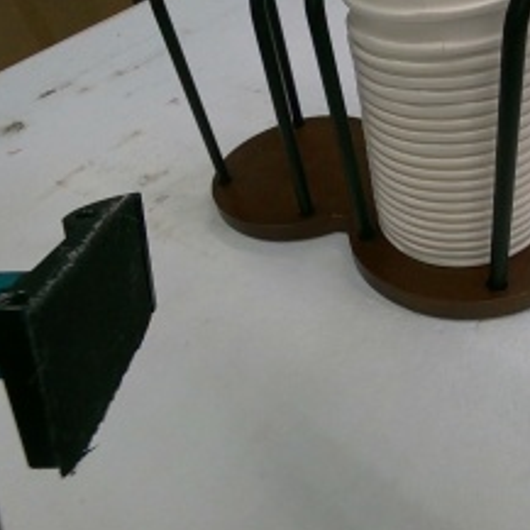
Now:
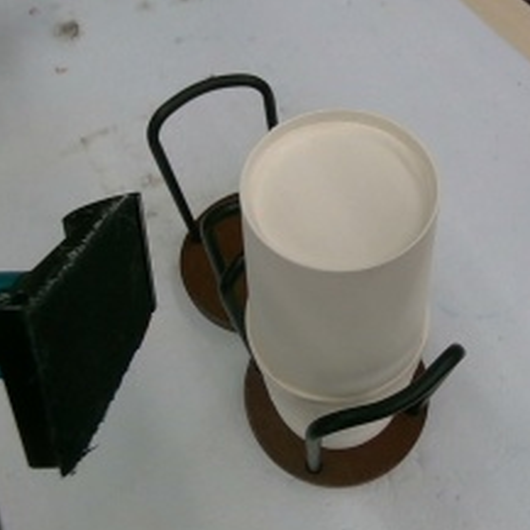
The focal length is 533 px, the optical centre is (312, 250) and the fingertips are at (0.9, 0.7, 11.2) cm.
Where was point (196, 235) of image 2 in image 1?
[225, 176]
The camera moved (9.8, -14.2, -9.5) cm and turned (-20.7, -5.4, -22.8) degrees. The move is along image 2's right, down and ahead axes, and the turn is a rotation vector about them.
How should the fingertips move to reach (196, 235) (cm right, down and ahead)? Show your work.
In image 1: (225, 176)
Lens distortion: small
Corrected for the turn = (225, 176) rotated by (20.7, 5.4, 22.8) degrees = (348, -57)
Disparity in y = -57 - 235 = -292 px
Pixels from centre = -57 - 250 = -307 px
Depth = (focal length * move down - pixels from centre * move ahead) / disparity = (533 * (-14.2) - (-307) * (-9.5)) / (-292) = (-7568.6 - 2916.5) / (-292) = -10485.1 / (-292) = 35.9 cm
Right of the camera = (x - centre x) * depth / focal length = (196 - 312) * 35.9 / 533 = -7.8 cm
Down from the camera = (y - centre y) * depth / focal length = (235 - 250) * 35.9 / 533 = -1.0 cm
From the fingertips = (right, down, depth) - fingertips = (-7.8, -1.0, 35.9) - (0.9, 0.7, 11.2) = (-8.7, -1.7, 24.7) cm
If I closed now, would that point be between the fingertips? no
